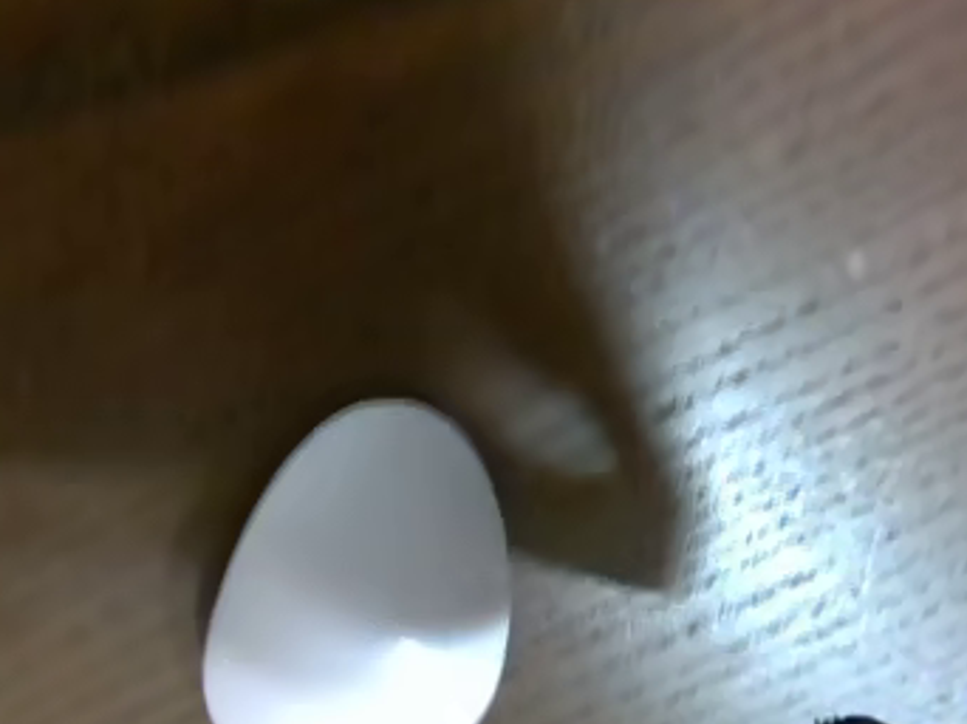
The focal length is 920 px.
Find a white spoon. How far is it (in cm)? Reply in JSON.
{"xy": [363, 606], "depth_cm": 10.3}
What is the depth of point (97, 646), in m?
0.109
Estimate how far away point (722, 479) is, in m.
0.105
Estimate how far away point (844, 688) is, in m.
0.121
